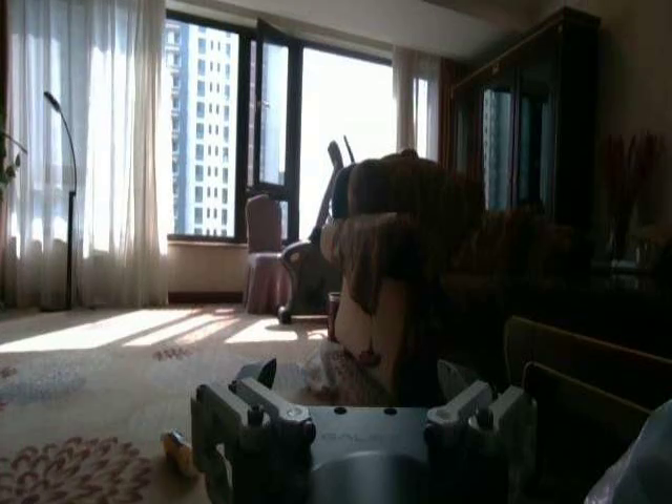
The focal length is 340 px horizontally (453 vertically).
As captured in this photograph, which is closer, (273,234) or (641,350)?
(641,350)

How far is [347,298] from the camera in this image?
2.130 meters

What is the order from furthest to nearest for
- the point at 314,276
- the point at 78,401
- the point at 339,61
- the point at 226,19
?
1. the point at 339,61
2. the point at 226,19
3. the point at 314,276
4. the point at 78,401

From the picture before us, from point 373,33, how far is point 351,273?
9.534 ft

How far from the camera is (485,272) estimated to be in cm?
183.7

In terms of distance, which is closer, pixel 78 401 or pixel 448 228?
pixel 78 401

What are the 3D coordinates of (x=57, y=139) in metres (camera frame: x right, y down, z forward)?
(-2.552, -0.795, 3.073)

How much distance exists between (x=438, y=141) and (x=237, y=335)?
300.3 cm

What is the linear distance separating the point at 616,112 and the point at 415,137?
6.498 feet

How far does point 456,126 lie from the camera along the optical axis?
13.656 ft

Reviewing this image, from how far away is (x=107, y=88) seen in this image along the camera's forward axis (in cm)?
319.7

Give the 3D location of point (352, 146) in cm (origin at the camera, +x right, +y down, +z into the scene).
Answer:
(14.8, -99.7, 413.4)

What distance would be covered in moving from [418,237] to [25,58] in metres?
3.701

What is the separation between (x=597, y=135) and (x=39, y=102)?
487.3 cm

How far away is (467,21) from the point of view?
3386mm

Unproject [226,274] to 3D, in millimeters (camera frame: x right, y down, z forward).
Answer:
(-1208, 144, 3636)

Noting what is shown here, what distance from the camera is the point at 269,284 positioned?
326.5cm

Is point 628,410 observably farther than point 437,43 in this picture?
No

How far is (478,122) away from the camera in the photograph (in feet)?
12.621

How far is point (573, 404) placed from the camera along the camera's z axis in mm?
894

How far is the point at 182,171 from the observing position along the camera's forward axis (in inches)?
142.36

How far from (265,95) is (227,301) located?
1762 mm

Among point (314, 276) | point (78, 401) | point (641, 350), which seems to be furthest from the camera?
point (314, 276)
